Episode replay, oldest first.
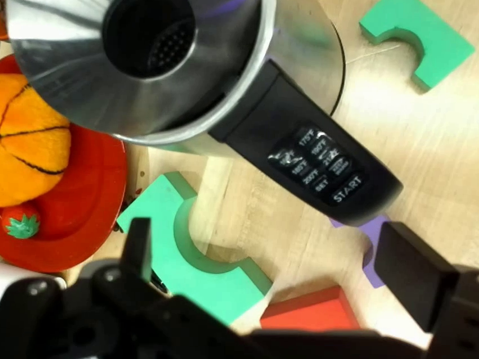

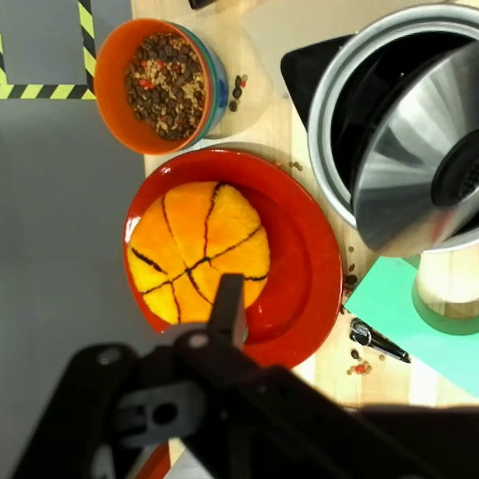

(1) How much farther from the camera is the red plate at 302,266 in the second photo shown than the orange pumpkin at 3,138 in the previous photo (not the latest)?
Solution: 10.7 centimetres.
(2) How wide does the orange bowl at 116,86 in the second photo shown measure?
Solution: 12.5 centimetres.
